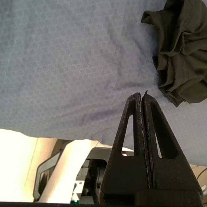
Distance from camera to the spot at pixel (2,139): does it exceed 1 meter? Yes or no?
No

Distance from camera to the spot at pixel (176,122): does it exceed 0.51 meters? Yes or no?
No

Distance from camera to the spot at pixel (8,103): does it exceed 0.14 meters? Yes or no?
Yes

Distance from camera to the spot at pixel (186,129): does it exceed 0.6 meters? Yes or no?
No

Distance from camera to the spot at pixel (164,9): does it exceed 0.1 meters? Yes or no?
Yes

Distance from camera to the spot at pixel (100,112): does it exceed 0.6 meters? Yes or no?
No

